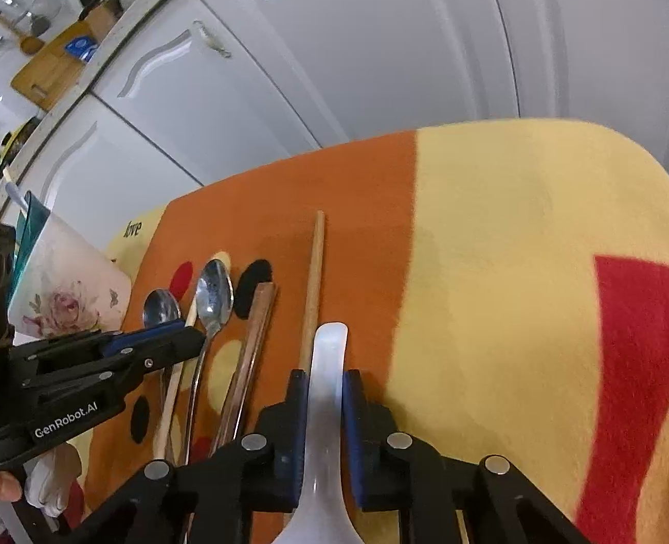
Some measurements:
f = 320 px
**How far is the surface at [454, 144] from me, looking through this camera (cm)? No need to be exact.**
Looks like 16 centimetres.

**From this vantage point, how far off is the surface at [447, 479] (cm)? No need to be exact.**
It's about 6 centimetres away.

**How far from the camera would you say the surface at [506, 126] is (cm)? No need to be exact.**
15 centimetres, roughly.

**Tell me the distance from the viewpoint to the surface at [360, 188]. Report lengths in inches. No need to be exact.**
About 7 inches from the camera.

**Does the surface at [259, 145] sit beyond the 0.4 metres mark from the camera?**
Yes.

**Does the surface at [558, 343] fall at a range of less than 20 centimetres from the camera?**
Yes.

